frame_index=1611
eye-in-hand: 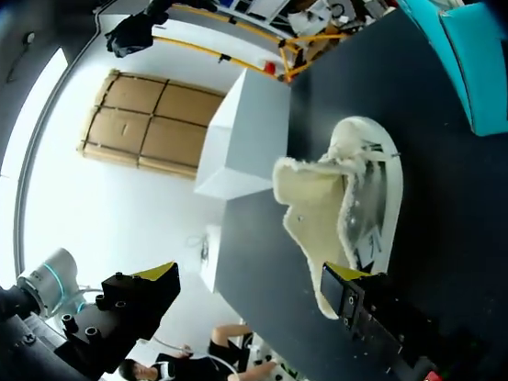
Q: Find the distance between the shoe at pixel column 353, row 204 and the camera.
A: 0.158 m
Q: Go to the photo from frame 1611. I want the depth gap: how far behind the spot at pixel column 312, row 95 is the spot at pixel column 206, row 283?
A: 0.891 m
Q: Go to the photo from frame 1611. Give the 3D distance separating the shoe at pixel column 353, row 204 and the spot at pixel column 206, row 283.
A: 1.387 m
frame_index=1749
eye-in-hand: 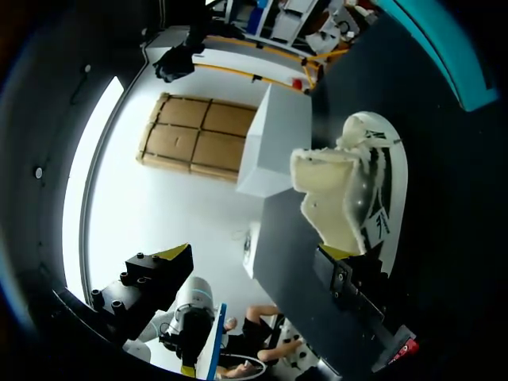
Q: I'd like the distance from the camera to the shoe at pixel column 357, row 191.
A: 0.137 m
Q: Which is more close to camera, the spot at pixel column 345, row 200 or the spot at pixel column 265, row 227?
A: The spot at pixel column 345, row 200
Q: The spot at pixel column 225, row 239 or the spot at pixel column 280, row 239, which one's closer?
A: The spot at pixel column 280, row 239
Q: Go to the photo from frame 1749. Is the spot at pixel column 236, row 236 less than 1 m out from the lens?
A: No
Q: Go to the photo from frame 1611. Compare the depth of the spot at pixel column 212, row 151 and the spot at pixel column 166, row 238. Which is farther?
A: The spot at pixel column 166, row 238
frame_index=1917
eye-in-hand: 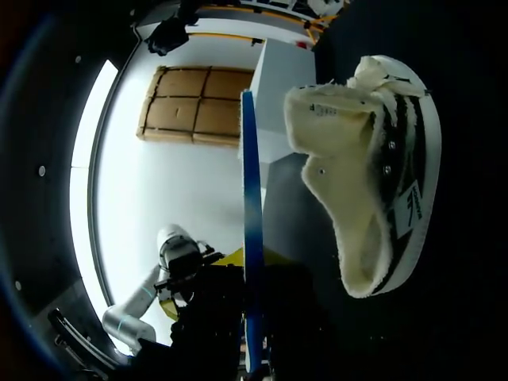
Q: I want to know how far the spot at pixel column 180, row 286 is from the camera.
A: 0.216 m
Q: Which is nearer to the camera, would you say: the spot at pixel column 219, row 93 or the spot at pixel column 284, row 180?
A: The spot at pixel column 284, row 180
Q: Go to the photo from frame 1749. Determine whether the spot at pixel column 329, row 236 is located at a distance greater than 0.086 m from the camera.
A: Yes
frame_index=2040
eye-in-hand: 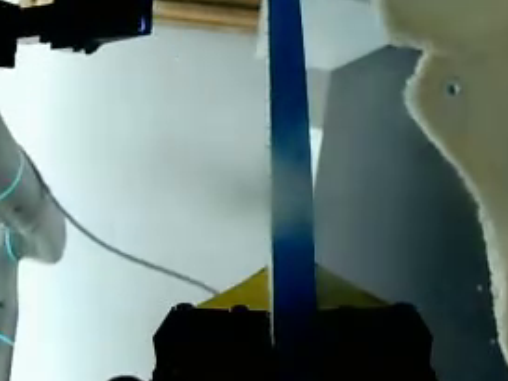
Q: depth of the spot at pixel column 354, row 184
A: 0.511 m
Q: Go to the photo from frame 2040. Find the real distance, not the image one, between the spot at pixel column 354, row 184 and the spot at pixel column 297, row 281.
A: 0.447 m
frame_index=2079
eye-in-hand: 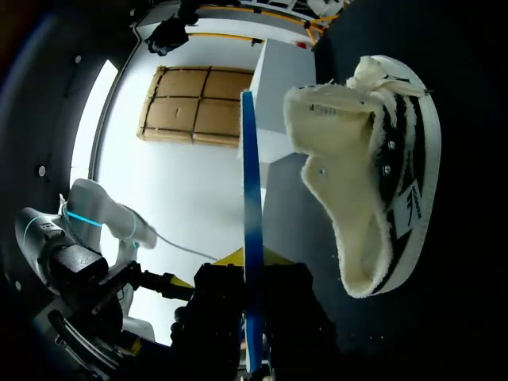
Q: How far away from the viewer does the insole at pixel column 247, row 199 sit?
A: 0.089 m
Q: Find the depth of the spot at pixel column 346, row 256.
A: 0.136 m
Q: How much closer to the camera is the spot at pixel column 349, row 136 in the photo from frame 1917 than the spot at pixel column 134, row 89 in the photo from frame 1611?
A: 1.134 m
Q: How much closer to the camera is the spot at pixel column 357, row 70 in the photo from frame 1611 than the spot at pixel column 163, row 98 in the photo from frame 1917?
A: 1.012 m
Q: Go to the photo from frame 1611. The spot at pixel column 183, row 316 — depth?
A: 1.370 m
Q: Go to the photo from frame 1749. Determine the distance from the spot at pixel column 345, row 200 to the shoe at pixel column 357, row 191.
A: 0.019 m
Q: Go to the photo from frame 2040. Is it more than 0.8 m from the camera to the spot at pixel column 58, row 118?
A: Yes
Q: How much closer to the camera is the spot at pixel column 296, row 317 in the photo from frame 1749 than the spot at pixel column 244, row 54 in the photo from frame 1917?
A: 1.135 m
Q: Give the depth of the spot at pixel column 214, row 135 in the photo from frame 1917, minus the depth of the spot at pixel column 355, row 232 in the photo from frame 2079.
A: 1.224 m
